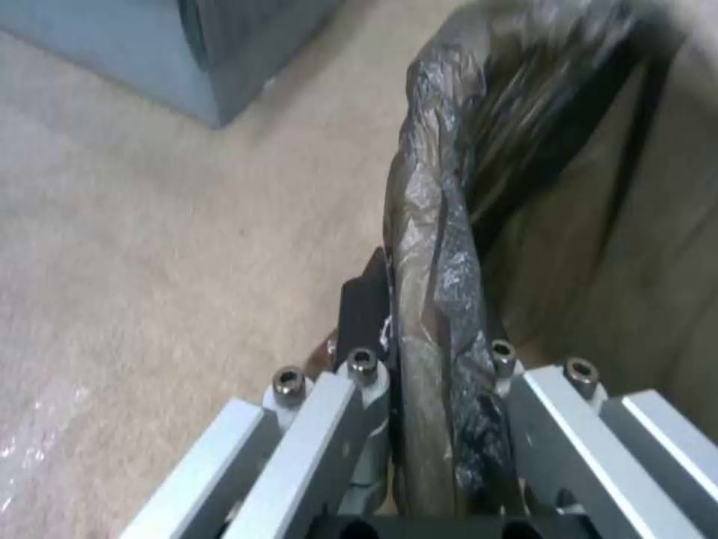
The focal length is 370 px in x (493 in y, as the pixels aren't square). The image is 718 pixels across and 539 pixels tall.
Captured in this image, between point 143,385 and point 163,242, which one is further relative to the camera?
point 163,242

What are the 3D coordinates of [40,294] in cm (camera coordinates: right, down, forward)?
(-36.3, 1.6, 41.9)

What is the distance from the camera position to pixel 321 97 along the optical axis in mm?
614

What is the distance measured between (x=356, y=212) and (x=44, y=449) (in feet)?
1.25

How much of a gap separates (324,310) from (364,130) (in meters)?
0.26

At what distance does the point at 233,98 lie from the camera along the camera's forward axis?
1.861 ft

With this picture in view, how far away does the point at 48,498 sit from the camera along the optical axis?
324 millimetres

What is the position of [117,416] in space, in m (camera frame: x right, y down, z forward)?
(-0.235, 0.103, 0.359)

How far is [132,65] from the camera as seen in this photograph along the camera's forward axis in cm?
56.6

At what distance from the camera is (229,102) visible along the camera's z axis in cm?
56.2

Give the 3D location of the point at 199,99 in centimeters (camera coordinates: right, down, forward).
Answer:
(-23.7, -19.7, 54.9)

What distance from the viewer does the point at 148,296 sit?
0.42 meters

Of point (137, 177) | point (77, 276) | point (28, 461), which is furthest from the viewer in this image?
point (137, 177)

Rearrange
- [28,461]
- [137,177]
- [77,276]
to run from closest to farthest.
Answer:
[28,461], [77,276], [137,177]

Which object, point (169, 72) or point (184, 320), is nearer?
point (184, 320)

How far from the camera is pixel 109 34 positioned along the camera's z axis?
0.55 metres

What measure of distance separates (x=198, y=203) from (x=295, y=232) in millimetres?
137

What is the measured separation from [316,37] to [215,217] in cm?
37.4

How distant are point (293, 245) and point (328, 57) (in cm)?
33.7

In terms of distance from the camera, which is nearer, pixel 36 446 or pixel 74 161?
pixel 36 446

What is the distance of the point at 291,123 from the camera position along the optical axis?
580mm

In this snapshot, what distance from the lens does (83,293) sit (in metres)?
0.42

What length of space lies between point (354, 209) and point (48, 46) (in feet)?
2.01
